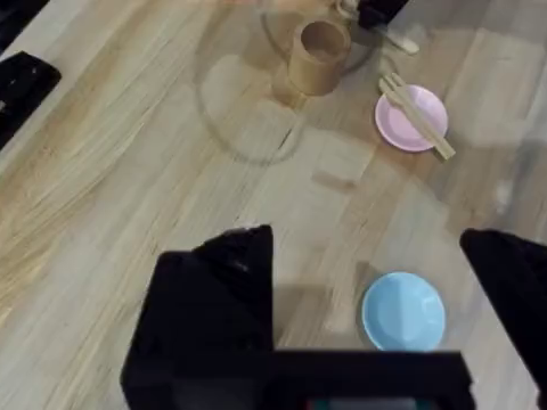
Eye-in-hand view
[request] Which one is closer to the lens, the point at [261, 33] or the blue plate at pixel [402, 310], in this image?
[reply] the blue plate at pixel [402, 310]
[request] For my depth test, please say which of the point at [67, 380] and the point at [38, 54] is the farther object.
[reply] the point at [38, 54]
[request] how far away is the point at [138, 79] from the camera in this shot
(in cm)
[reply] 45.6cm
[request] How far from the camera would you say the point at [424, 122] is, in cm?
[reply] 44.0cm
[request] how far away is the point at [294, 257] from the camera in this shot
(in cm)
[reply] 40.7cm
